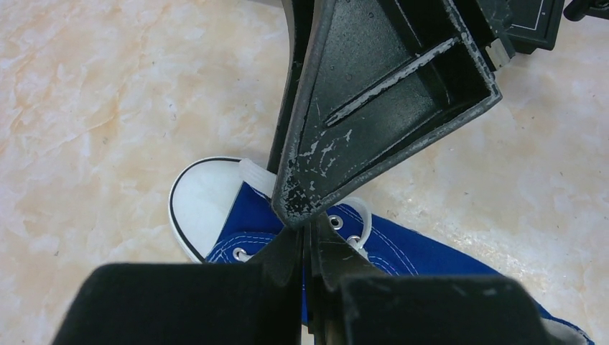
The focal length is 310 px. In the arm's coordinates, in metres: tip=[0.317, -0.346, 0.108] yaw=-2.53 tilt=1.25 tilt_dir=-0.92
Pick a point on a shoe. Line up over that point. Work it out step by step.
Shoe: at (225, 222)
Spot straight below the gripper: (309, 212)
Offset right in the picture ≈ -0.061 m
Offset up in the picture ≈ 0.007 m, after correcting for the viewing angle (in raw pixels, the point is below the landing spot)
Picture right, in the arm's axes = (cos(yaw), sin(yaw)) = (cos(-2.53), sin(-2.53)) = (-0.819, -0.574)
Picture up, in the arm's axes = (-sin(yaw), cos(yaw)) = (0.574, -0.819)
Move = offset right × picture right + offset up × picture up = -0.061 × (-0.819, -0.574) + 0.007 × (0.574, -0.819) = (0.054, 0.029) m
New position = tip + move = (0.317, -0.346) + (0.054, 0.029) = (0.371, -0.317) m
Length of the move = √(0.054² + 0.029²) = 0.061 m
Lined up before the move (within 0.02 m)? 0.061 ≥ 0.02, so no
